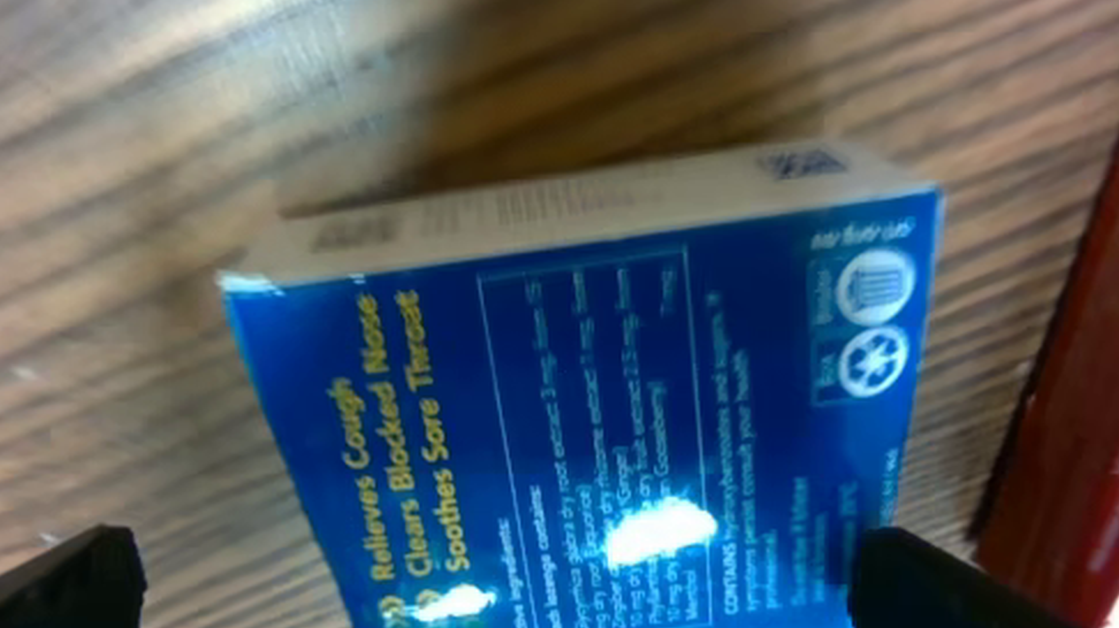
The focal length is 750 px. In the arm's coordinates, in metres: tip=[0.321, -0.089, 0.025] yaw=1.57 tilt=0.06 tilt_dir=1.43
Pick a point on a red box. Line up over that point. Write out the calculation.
Red box: pixel (1104, 539)
Going straight down, the gripper lands at: (483, 553)
Offset right in the image: about 0.095 m
Offset up in the image: about -0.010 m
Image right, in the arm's axes = (cos(yaw), sin(yaw)) = (cos(1.57), sin(1.57)) = (0.001, 1.000)
Image up, in the arm's axes = (-sin(yaw), cos(yaw)) = (-1.000, 0.001)
Move = offset right * image right + offset up * image up = 0.095 * (0.001, 1.000) + (-0.010) * (-1.000, 0.001) = (0.010, 0.095) m
Target = tip + move = (0.321, -0.089) + (0.010, 0.095) = (0.331, 0.006) m
Distance to move = sqrt(0.010^2 + 0.095^2) = 0.096 m
Lined up already (within 0.02 m)? 0.096 >= 0.02, so no
